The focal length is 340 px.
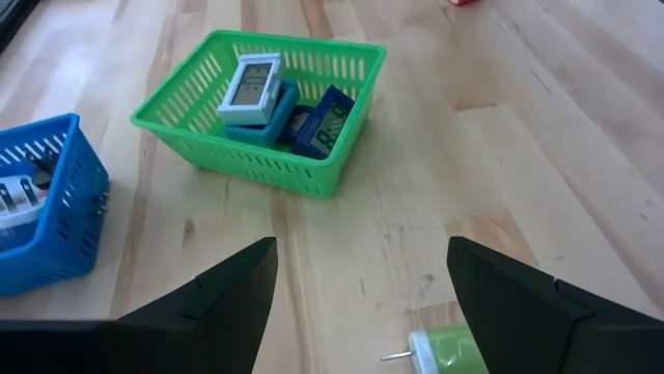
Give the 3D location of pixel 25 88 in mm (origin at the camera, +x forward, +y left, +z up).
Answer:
(370, 344, 113)

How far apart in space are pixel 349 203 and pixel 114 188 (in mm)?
190

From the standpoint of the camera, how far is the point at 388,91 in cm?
28.9

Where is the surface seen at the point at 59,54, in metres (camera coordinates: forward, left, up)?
(0.405, 0.335, 0.165)

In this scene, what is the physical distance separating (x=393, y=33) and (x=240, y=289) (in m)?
0.328

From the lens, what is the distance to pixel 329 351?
0.585 feet

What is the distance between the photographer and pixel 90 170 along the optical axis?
0.243 metres

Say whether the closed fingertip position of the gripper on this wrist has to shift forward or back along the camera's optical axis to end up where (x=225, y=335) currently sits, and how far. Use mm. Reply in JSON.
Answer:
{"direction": "back", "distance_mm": 43}

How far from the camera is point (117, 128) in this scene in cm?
31.0

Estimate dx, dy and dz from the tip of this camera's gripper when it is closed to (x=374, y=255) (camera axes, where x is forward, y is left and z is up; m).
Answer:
(0.096, -0.014, -0.021)

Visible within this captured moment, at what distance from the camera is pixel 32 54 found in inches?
16.26

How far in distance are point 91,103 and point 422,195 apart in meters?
0.339

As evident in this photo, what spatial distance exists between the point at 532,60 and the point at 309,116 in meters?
0.203

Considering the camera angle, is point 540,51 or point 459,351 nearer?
point 459,351

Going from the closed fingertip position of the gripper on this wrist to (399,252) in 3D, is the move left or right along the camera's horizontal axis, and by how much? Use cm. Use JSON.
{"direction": "right", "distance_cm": 2.9}

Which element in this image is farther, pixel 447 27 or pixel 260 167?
pixel 447 27

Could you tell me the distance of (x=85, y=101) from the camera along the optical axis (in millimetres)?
342

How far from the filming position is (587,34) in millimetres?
298

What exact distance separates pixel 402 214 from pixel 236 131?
0.421ft

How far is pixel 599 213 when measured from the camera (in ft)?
0.662

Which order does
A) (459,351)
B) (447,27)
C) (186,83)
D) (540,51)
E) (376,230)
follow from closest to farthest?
(459,351) < (376,230) < (186,83) < (540,51) < (447,27)

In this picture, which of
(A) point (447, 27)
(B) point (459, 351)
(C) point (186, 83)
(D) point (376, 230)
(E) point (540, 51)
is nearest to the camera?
(B) point (459, 351)

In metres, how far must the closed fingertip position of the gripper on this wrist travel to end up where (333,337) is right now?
0.095

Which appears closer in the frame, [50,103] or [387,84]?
[387,84]

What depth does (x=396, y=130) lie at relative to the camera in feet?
0.860

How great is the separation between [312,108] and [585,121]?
202mm

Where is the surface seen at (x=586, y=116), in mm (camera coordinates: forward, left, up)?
(246, -186, 54)
